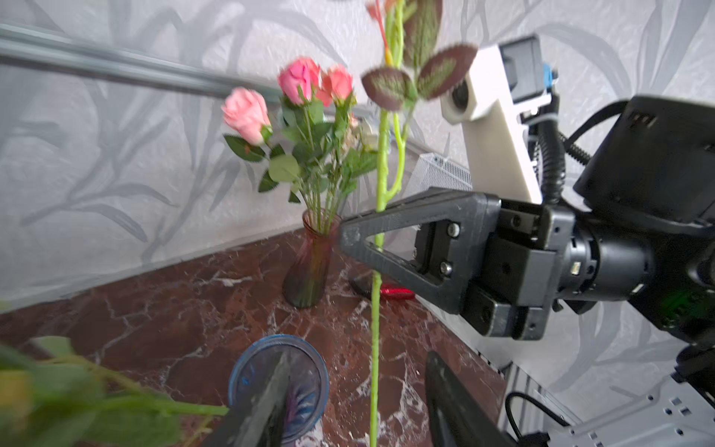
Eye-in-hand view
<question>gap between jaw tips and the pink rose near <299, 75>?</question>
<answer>My estimate: 40.1 cm.</answer>
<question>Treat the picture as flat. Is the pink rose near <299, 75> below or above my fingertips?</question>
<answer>The pink rose near <299, 75> appears above the fingertips in the picture.</answer>
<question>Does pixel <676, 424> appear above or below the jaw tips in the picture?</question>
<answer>Pixel <676, 424> appears below the jaw tips in the picture.</answer>
